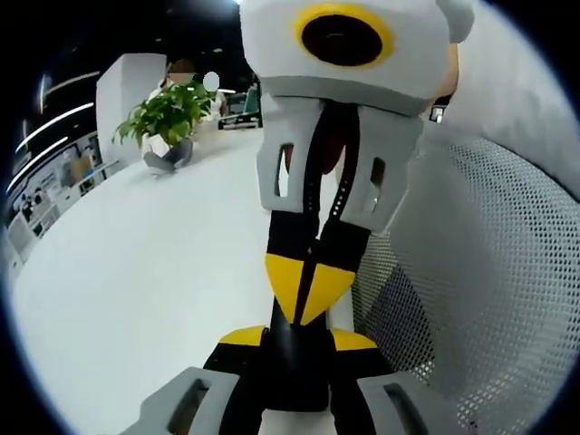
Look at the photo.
Tell me the distance from the camera to the potted plant near x=168, y=121. Use cm.
Answer:
41
Taking depth into account, what's the distance between the remote near x=295, y=367 and the potted plant near x=168, y=121, in cm?
Answer:
67
Need the farther of point x=161, y=105 and the remote near x=295, y=367 from the camera.
Answer:
point x=161, y=105
Is point x=313, y=266 less than 20 cm away from where the picture was taken? Write 1 for yes and 0 for no.
Answer:
1
From the camera's point of view, is point x=386, y=130 or point x=236, y=236 farther away?
Answer:
point x=236, y=236
farther from camera: point x=159, y=116 or point x=391, y=198?
Answer:
point x=159, y=116
Please determine how far apart point x=391, y=198 and point x=236, y=236 are. Use cm.
Answer:
18
